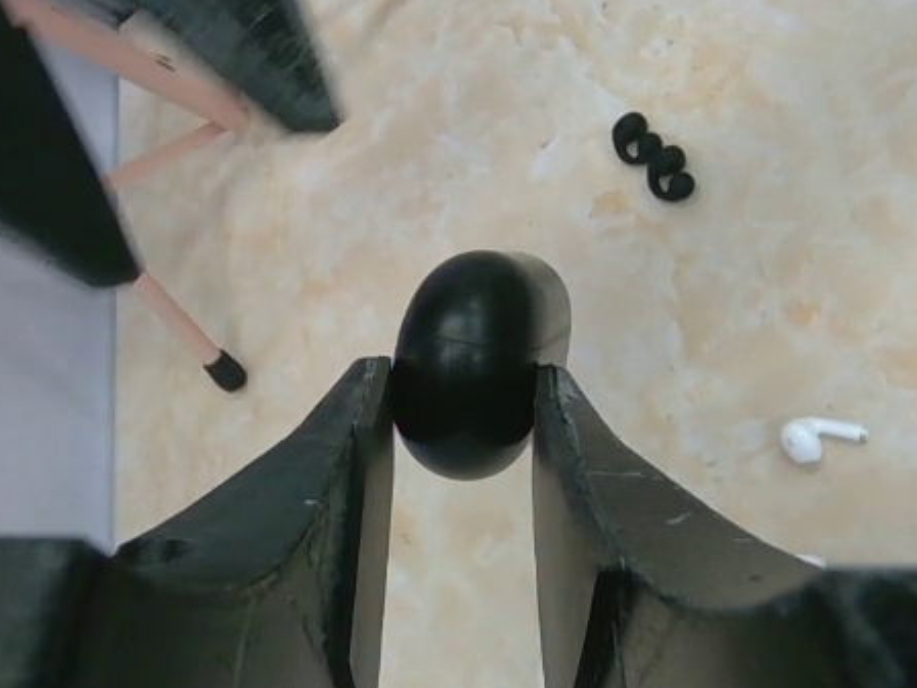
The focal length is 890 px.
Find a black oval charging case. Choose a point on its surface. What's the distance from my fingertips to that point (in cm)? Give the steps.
Where the fingertips would meet: at (458, 391), depth ≈ 14.9 cm
Black oval charging case: at (469, 349), depth ≈ 13.7 cm
Ahead = object depth - fingertip depth = 13.7 - 14.9 = -1.2 cm
Right of the fingertips ≈ 0.2 cm
Down from the fingertips ≈ -0.8 cm
Total distance = sqrt(ahead^2 + right^2 + down^2) = sqrt((-1.2)^2 + 0.2^2 + (-0.8)^2) = 1.5 cm
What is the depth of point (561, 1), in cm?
50.2
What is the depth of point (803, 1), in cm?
40.9
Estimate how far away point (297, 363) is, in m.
0.56
